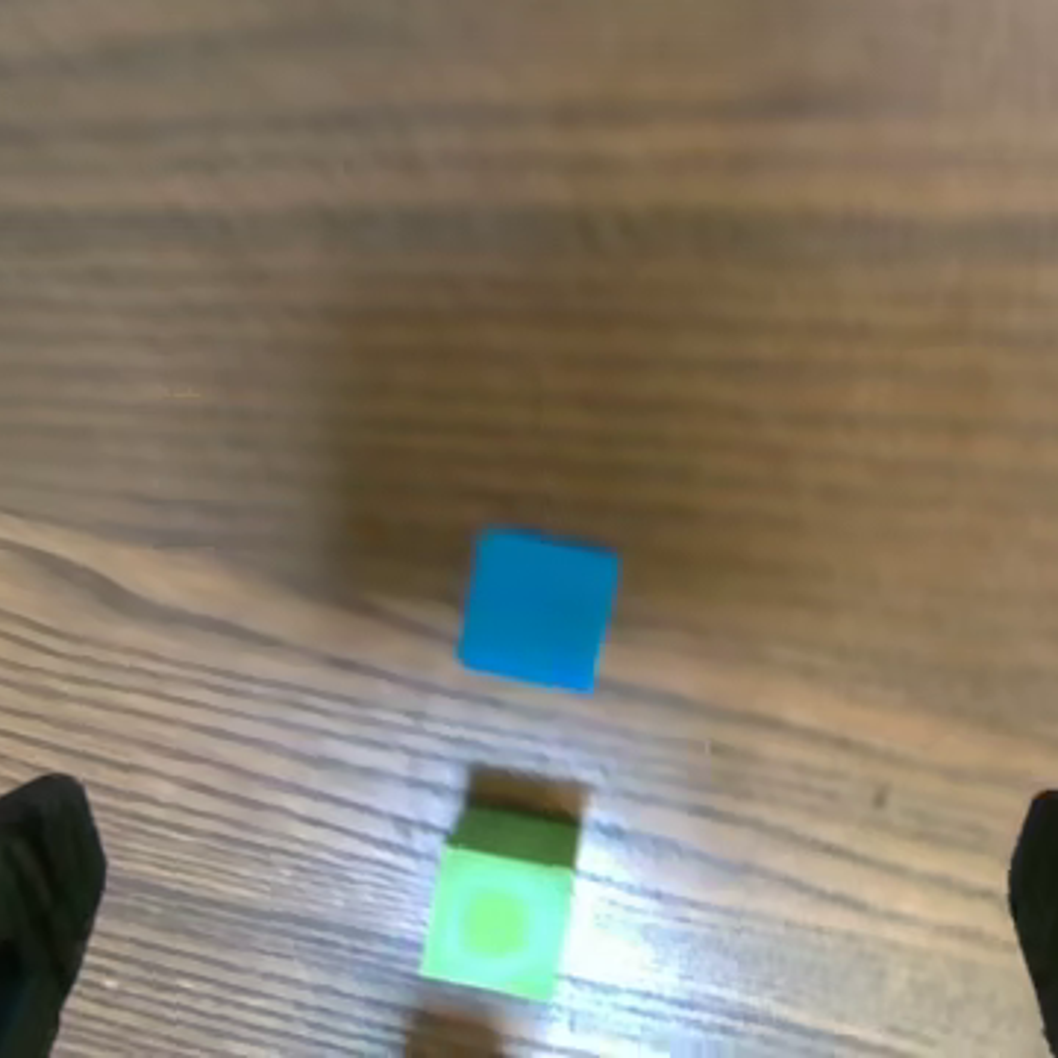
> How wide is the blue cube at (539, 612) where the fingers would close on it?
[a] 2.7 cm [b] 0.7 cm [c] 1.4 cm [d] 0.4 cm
a
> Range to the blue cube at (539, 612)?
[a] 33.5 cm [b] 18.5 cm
b
